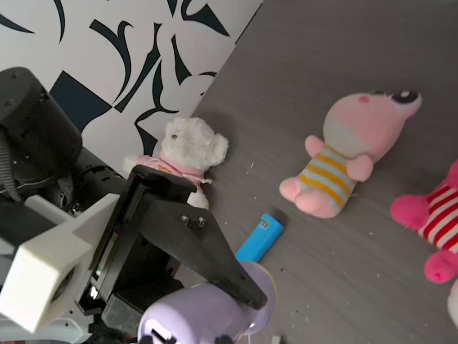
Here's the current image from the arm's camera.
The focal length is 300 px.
Any idea how wide the pink doll seen at column 365, row 118 is?
Answer:
Around 0.091 m
